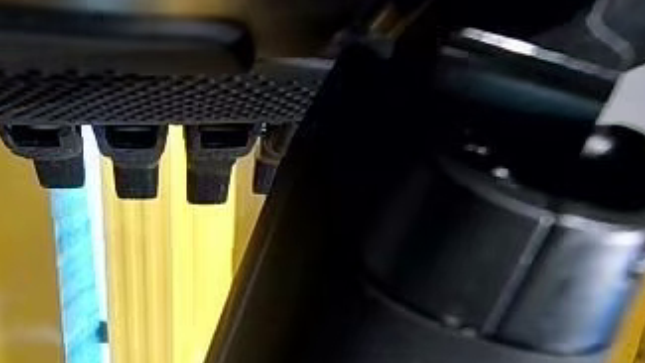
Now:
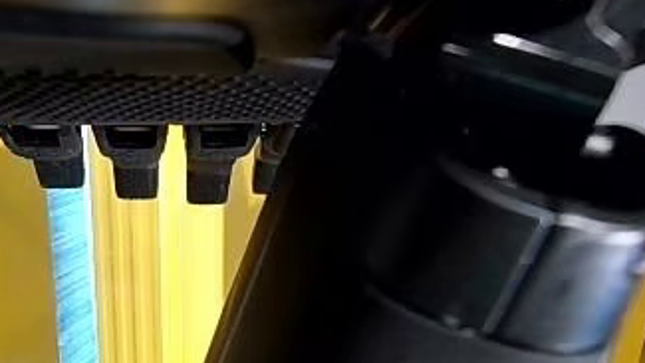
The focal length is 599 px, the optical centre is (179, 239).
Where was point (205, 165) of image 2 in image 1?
on the gripper
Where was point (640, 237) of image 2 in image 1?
on the gripper
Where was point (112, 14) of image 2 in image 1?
on the gripper
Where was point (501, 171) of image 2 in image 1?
on the gripper
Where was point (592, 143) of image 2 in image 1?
on the gripper
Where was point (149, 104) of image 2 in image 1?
on the gripper
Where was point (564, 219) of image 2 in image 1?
on the gripper
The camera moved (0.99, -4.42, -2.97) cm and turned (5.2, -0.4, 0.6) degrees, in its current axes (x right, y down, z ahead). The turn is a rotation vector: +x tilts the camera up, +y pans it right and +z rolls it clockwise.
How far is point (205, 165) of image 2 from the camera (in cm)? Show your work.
Same point in image 1: it moves with the camera, so can't triangulate
Estimated depth ≈ 14.9 cm
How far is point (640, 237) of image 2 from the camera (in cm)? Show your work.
Same point in image 1: it moves with the camera, so can't triangulate
Estimated depth ≈ 4.9 cm
